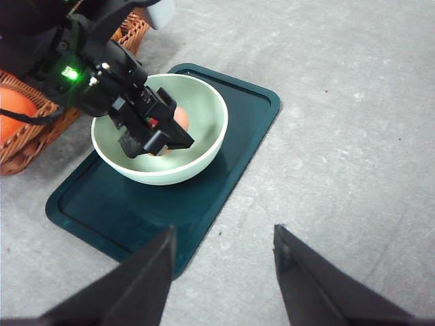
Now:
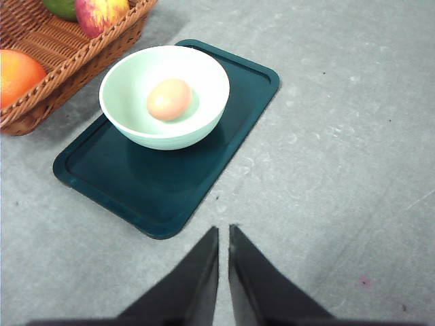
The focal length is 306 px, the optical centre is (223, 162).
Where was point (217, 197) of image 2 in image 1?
[220, 233]
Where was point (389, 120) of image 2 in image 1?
[399, 139]
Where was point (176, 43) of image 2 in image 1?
[171, 69]
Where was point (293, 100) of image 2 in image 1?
[295, 122]
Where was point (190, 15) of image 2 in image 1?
[185, 37]
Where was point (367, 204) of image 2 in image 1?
[382, 234]
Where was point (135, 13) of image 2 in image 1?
[128, 41]
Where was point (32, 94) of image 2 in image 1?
[21, 134]
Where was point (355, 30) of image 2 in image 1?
[356, 44]
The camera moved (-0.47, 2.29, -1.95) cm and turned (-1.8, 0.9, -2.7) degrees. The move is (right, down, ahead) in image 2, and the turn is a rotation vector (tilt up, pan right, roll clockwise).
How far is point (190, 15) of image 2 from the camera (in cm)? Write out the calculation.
In image 1: (185, 37)
Lens distortion: small
Corrected for the turn = (185, 37) rotated by (1.8, -0.9, 2.7) degrees = (186, 24)
Shift in y = 24 − 15 = 9 px, too small to triangulate
Depth ≈ 49.8 cm
